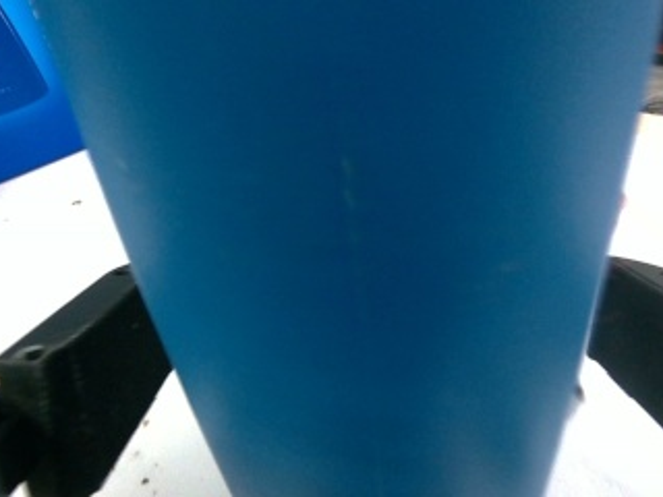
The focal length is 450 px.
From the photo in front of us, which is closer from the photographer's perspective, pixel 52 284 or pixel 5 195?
pixel 52 284

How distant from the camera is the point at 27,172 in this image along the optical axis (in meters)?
0.35

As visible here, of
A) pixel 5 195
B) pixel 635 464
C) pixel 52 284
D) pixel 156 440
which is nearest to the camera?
pixel 635 464

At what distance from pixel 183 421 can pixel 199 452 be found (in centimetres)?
1.5

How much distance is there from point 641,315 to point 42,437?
10.0 centimetres

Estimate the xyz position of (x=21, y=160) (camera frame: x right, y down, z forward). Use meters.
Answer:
(-0.232, -0.066, 0.340)

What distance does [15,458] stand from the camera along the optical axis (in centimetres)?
5.9

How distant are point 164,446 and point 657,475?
150 mm

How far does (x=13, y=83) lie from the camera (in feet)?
1.05

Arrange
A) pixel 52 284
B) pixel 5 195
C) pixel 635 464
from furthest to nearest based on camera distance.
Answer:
pixel 5 195
pixel 52 284
pixel 635 464

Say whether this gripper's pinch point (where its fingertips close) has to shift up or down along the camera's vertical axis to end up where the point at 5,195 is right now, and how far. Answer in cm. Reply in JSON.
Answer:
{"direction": "up", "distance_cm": 4.4}

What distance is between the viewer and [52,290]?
0.23 m

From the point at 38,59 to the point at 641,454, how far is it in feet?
1.34

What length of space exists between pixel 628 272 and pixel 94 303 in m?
0.10

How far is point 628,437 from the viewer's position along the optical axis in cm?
13.3

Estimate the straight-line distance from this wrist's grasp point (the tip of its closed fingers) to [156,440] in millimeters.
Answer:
100

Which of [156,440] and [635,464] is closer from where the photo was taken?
[635,464]

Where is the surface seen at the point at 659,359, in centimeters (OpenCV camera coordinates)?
(5.8, 2.0, 7.8)

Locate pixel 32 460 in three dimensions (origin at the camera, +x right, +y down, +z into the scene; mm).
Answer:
(-41, 29, 62)

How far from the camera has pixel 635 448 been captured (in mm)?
130

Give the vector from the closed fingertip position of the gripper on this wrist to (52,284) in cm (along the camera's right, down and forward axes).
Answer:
(-15.2, 1.2, 11.7)

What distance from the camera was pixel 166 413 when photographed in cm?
16.1

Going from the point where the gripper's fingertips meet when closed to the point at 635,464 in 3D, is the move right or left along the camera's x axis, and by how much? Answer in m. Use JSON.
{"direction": "right", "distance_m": 0.076}

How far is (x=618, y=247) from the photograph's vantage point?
200 millimetres

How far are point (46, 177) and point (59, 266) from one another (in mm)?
131

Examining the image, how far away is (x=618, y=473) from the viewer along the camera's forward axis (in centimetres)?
12.5

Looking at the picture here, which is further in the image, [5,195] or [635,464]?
[5,195]
